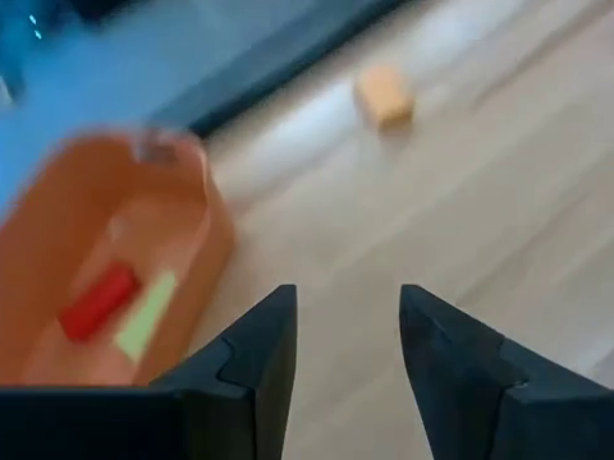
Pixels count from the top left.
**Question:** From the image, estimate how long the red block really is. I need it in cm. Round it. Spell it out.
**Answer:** seven centimetres

